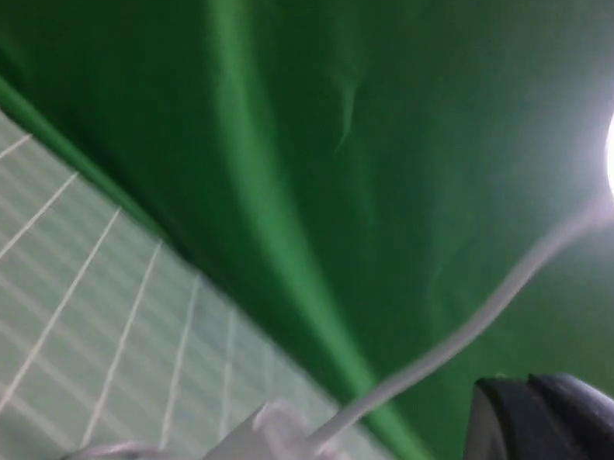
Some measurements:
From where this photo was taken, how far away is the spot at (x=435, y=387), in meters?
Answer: 0.735 meters
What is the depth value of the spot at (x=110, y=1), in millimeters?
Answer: 614 millimeters
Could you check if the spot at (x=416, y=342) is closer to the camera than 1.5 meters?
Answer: yes
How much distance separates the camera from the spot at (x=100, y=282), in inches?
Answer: 20.2 inches
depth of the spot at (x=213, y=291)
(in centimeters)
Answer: 69.9 centimeters
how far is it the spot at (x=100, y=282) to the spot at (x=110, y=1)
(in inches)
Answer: 10.3 inches
